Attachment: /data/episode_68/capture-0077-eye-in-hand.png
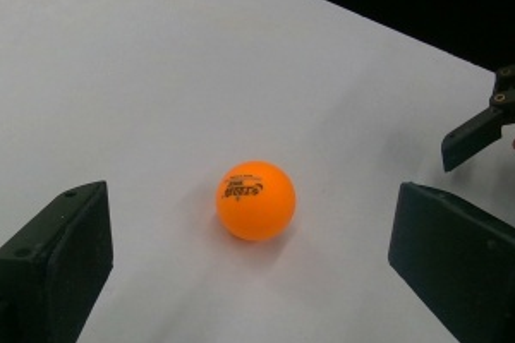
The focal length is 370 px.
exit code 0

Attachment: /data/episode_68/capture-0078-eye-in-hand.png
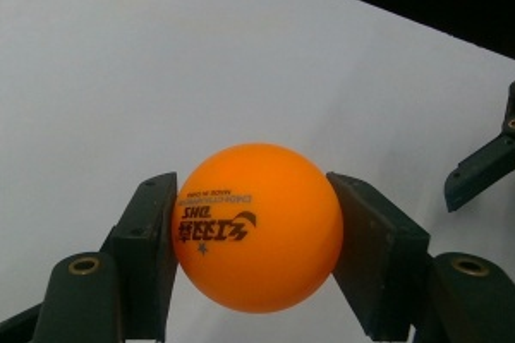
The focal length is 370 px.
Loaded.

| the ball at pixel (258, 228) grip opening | 4.1 cm |
